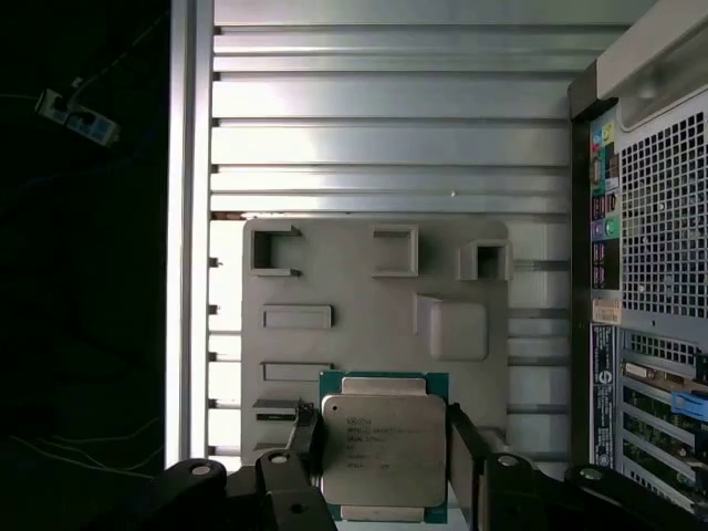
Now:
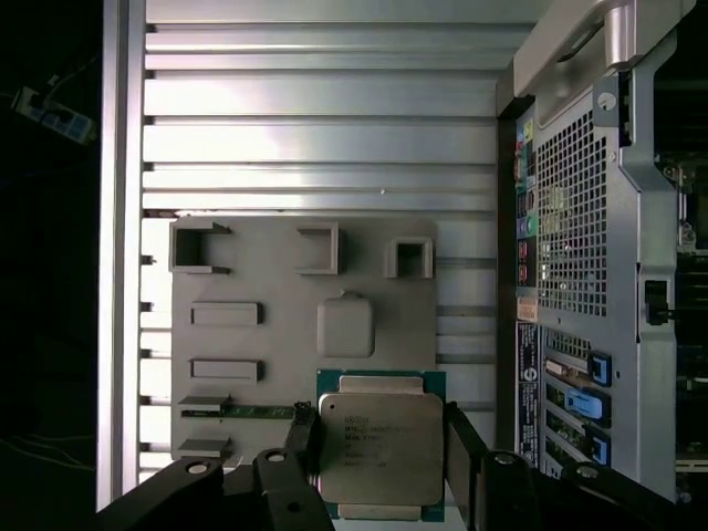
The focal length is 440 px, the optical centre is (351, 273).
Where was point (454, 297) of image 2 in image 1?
[522, 299]
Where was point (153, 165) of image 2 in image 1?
[219, 167]
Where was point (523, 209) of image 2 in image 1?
[600, 211]
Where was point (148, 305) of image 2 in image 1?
[215, 308]
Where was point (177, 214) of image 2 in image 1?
[244, 216]
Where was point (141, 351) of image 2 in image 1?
[208, 354]
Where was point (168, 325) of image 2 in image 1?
[238, 328]
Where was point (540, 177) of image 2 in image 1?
[625, 180]
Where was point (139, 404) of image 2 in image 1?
[208, 407]
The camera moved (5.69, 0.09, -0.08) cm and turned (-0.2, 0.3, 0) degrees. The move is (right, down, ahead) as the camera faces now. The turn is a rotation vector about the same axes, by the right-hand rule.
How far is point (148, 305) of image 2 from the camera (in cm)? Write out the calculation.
Match in image 1: (215, 308)
Lens distortion: small
Without the rotation = (215, 308) rotated by (0.2, -0.3, 0) degrees = (213, 307)
Disparity in x = 213 - 148 = 65 px
Pixels from centre = 213 - 351 = -138 px
Depth = (focal length × move right - pixels from centre × move ahead) / disparity = (440 × 5.69 - (-138) × (-0.08)) / 65 = (2503.6 - 11.04) / 65 = 2492.56 / 65 = 38.3 cm
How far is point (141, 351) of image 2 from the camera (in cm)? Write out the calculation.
Match in image 1: (208, 354)
Lens distortion: small
Without the rotation = (208, 354) rotated by (0.2, -0.3, 0) degrees = (206, 353)
Disparity in x = 206 - 141 = 65 px
Pixels from centre = 206 - 351 = -145 px
Depth = (focal length × move right - pixels from centre × move ahead) / disparity = (440 × 5.69 - (-145) × (-0.08)) / 65 = (2503.6 - 11.6) / 65 = 2492 / 65 = 38.3 cm
